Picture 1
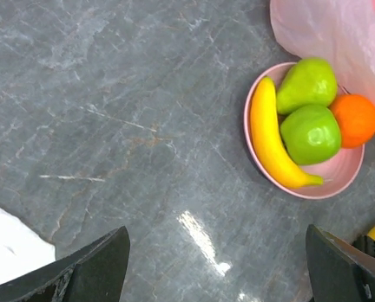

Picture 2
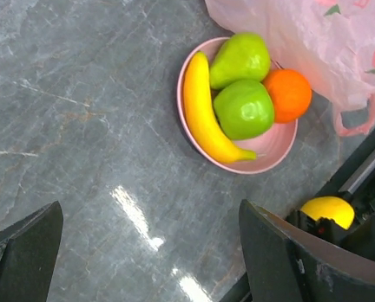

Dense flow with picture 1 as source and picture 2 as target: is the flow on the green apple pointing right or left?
left
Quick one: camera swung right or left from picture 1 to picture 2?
right
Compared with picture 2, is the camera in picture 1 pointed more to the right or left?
left
